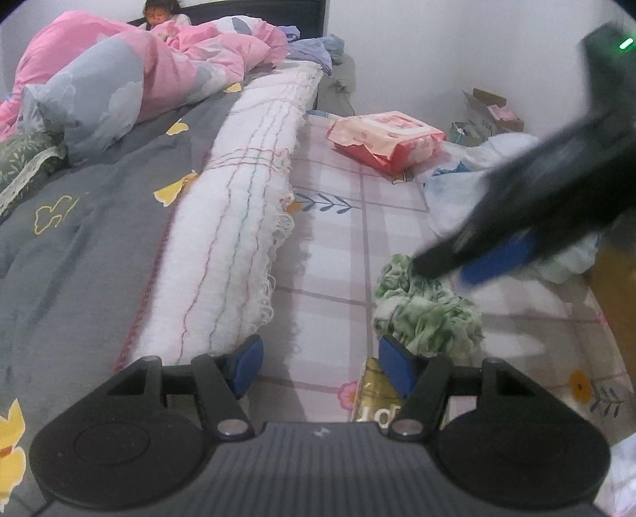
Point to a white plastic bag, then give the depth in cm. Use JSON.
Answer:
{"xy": [469, 191], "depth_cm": 28.0}

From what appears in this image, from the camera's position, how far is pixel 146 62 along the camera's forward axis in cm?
34.6

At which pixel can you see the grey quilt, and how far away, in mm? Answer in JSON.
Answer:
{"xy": [84, 247], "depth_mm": 168}

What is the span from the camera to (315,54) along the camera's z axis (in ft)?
3.675

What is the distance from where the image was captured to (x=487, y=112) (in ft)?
4.440

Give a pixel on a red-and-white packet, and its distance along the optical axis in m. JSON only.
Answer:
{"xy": [386, 137], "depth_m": 0.358}

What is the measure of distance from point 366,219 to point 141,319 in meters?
0.238

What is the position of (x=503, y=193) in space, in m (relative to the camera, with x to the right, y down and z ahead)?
(0.074, -0.031, 0.100)

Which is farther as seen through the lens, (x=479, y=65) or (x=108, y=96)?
(x=479, y=65)

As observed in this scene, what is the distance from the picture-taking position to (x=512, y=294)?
244 mm

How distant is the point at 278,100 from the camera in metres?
0.413

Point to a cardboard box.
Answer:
[618,290]

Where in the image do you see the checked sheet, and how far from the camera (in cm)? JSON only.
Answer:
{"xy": [350, 239], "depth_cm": 27.7}

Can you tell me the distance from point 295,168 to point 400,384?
310mm

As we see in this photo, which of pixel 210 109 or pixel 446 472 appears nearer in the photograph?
pixel 446 472

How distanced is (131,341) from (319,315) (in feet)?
0.427

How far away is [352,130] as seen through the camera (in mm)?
385

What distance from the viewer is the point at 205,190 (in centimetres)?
20.7

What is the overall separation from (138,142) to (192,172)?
211 mm

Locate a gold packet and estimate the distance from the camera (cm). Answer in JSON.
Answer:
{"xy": [376, 402], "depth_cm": 14.3}

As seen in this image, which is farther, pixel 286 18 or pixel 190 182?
pixel 286 18

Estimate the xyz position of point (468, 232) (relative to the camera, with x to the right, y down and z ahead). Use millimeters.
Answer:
(65, -16, 117)

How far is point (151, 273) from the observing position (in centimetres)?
14.3
